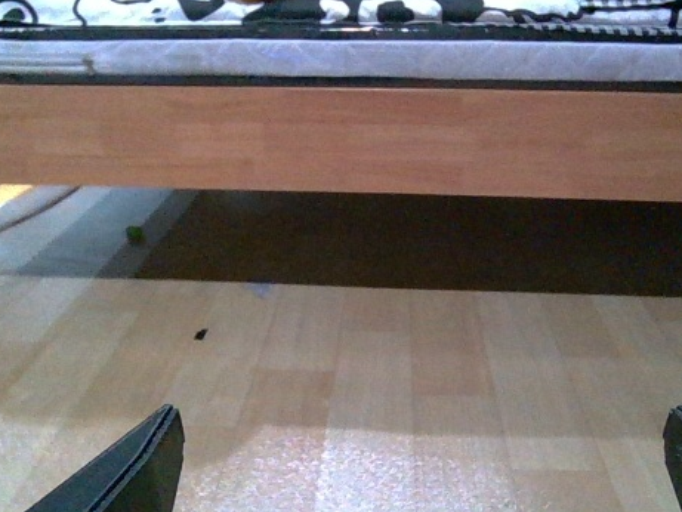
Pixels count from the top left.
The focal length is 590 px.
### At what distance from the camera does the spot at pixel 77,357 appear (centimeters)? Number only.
101.6

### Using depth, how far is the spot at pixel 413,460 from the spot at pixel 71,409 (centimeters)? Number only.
52.2

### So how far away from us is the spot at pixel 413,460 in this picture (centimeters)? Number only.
78.5

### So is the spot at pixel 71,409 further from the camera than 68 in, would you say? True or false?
false

